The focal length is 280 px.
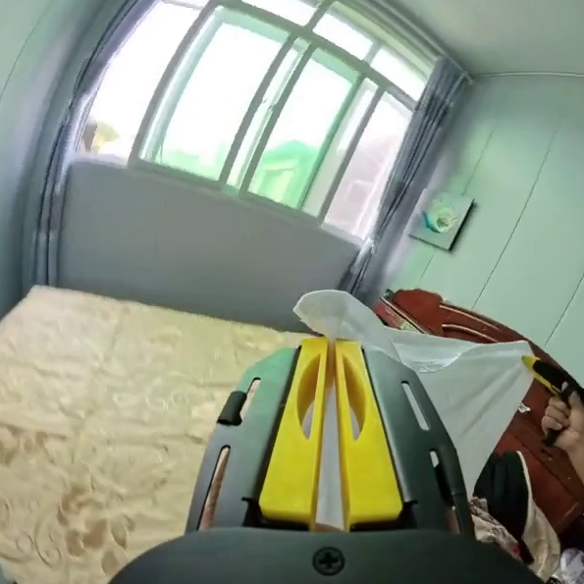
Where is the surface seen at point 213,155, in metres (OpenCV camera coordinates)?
(-0.597, -1.029, 1.946)

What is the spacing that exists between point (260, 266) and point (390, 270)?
3.971 ft

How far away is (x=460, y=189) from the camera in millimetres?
2031

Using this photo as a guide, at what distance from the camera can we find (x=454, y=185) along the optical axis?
210.2 cm

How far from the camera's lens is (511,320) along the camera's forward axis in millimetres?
1415

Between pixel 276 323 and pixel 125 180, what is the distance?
1665mm

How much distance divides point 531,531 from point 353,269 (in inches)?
91.99

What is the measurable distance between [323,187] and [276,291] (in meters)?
0.980

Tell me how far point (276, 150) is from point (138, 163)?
1.027 metres

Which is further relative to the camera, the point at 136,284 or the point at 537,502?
the point at 136,284

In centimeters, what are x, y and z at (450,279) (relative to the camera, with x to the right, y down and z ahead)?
(122.0, -13.9, 193.9)

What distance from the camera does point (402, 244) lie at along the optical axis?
8.095 ft

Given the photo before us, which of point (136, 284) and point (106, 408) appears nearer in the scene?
point (106, 408)

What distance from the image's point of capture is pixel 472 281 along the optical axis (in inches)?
69.16

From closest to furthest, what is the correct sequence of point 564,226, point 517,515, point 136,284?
point 517,515 → point 564,226 → point 136,284

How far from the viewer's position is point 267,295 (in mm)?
2347

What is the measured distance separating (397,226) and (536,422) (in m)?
2.000

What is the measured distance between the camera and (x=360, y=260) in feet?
8.260

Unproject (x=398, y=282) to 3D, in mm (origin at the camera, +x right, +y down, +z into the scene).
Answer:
(958, -111, 2406)

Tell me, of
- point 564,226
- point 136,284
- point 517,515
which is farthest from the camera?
point 136,284

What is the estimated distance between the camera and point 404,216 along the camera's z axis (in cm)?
244.9

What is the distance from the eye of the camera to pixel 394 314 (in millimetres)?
2148
